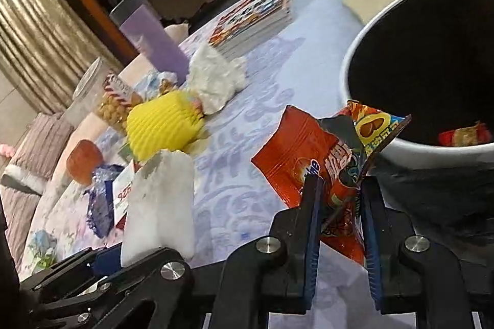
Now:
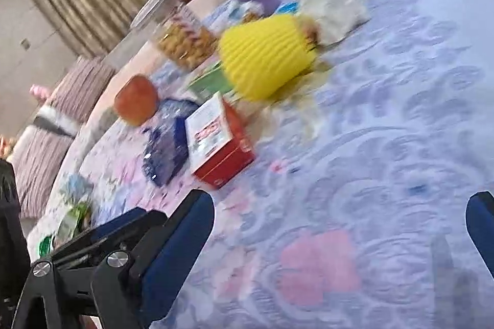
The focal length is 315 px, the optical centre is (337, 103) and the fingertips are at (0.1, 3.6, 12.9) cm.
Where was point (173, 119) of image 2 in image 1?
[103, 182]
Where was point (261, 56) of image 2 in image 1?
[154, 131]
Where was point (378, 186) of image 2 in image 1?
[223, 232]
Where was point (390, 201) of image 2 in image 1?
[229, 244]
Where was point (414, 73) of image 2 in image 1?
[257, 139]
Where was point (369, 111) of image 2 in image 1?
[228, 172]
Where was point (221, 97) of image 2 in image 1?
[134, 164]
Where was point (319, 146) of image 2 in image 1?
[195, 202]
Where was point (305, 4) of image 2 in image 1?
[192, 81]
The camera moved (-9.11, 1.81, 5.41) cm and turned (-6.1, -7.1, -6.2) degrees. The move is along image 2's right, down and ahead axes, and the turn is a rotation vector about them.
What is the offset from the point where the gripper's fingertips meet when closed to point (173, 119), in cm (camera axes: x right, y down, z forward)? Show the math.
In image 1: (103, 182)
Lens distortion: too large to triangulate
Depth by eye ≈ 29.2 cm
Right of the camera ≈ -16.9 cm
Down from the camera ≈ 1.7 cm
Offset = (right, down, depth) − fingertips = (-16.9, 1.7, 29.2) − (0.1, 3.6, 12.9) = (-17.0, -1.9, 16.3) cm
Would closing now pinch that exact spot? no
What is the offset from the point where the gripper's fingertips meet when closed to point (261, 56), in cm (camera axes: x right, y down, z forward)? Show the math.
In image 1: (154, 131)
Lens distortion: too large to triangulate
Depth by eye ≈ 25.5 cm
Right of the camera ≈ -6.4 cm
Down from the camera ≈ -3.9 cm
Offset = (right, down, depth) − fingertips = (-6.4, -3.9, 25.5) − (0.1, 3.6, 12.9) = (-6.5, -7.5, 12.6) cm
Would closing now pinch that exact spot? no
